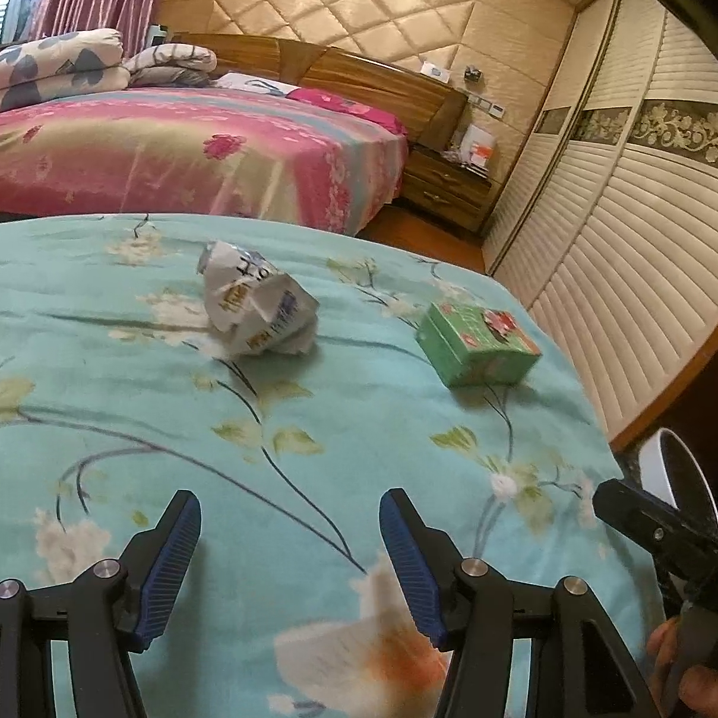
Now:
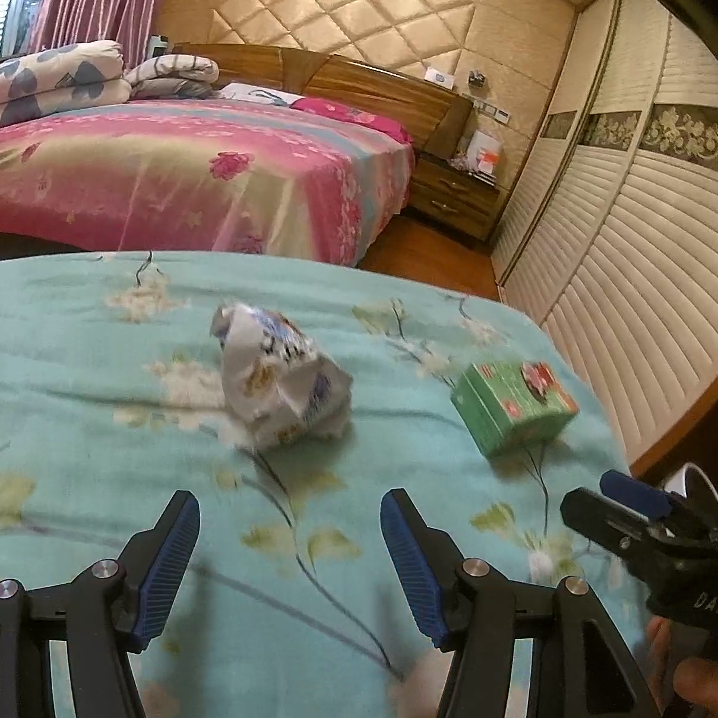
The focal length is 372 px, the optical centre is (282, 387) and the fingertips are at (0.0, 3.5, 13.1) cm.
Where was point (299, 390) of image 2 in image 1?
[268, 302]
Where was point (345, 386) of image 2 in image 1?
[311, 309]
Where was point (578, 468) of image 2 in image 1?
[544, 412]
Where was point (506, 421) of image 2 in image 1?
[464, 350]
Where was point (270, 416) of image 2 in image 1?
[243, 326]
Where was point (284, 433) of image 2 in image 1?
[255, 340]
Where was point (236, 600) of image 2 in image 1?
[206, 479]
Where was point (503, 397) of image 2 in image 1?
[462, 331]
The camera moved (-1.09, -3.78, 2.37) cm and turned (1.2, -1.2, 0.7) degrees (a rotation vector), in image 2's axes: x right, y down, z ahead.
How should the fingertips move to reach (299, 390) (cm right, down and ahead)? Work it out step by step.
Same point in image 1: (268, 302)
Lens distortion: small
Without the rotation = (268, 302) rotated by (-1.2, 1.2, -0.7) degrees = (275, 310)
Shift in y = 310 - 390 = -80 px
Pixels from centre = 310 - 387 = -77 px
Depth = (focal length * move down - pixels from centre * move ahead) / shift = (372 * (-3.78) - (-77) * 2.37) / (-80) = (-1406.16 - (-182.49)) / (-80) = -1223.67 / (-80) = 15.3 cm
Right of the camera = (x - centre x) * depth / focal length = (299 - 282) * 15.3 / 372 = 0.7 cm
Down from the camera = (y - centre y) * depth / focal length = (390 - 387) * 15.3 / 372 = 0.1 cm
Offset = (right, down, depth) - fingertips = (0.7, 0.1, 15.3) - (0.0, 3.5, 13.1) = (0.7, -3.4, 2.2) cm
Would the fingertips close on that exact spot? no
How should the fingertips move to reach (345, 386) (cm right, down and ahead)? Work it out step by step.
Same point in image 1: (311, 309)
Lens distortion: small
Without the rotation = (311, 309) rotated by (-1.2, 1.2, -0.7) degrees = (318, 317)
Shift in y = 317 - 386 = -69 px
Pixels from centre = 317 - 387 = -70 px
Depth = (focal length * move down - pixels from centre * move ahead) / shift = (372 * (-3.78) - (-70) * 2.37) / (-69) = (-1406.16 - (-165.9)) / (-69) = -1240.26 / (-69) = 18.0 cm
Right of the camera = (x - centre x) * depth / focal length = (345 - 282) * 18.0 / 372 = 3.0 cm
Down from the camera = (y - centre y) * depth / focal length = (386 - 387) * 18.0 / 372 = 0.0 cm
Offset = (right, down, depth) - fingertips = (3.0, 0.0, 18.0) - (0.0, 3.5, 13.1) = (3.0, -3.5, 4.9) cm
Would the fingertips close on that exact spot? no
